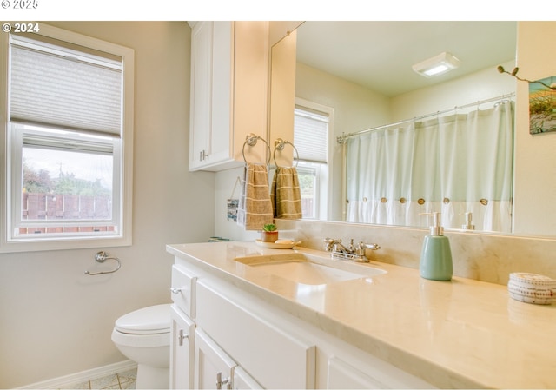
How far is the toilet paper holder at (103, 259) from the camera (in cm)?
182.0
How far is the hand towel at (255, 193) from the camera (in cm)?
154.7
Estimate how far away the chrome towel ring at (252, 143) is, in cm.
160.6
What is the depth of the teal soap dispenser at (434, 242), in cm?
77.9
